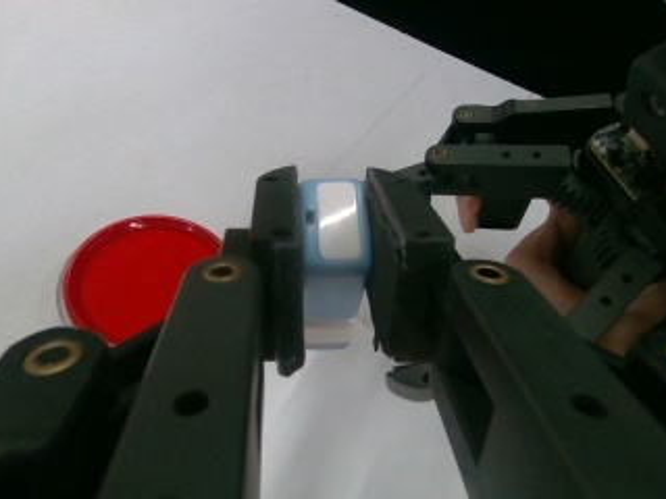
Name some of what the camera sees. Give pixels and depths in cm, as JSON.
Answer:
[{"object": "light-blue stamp", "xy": [331, 250], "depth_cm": 10.5}]

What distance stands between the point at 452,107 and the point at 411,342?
0.345 meters

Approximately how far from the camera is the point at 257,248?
0.088 metres

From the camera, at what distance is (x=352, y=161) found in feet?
1.027

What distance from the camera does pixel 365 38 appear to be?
0.441 m

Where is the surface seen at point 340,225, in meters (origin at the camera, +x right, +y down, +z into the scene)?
(0.001, -0.006, 0.108)

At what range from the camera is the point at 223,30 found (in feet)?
1.246

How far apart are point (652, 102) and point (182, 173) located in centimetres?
22.1

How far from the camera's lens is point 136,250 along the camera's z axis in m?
0.206

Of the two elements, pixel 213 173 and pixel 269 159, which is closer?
pixel 213 173

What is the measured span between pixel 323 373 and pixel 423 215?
0.433ft

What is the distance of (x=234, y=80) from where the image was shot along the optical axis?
1.105ft

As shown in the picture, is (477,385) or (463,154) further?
(463,154)

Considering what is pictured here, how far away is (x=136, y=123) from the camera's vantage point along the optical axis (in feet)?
0.914

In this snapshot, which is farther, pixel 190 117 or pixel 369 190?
pixel 190 117

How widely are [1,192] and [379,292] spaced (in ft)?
0.724

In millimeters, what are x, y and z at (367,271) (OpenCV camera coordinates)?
(8, 5, 106)

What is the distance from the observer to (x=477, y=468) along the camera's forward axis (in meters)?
0.071
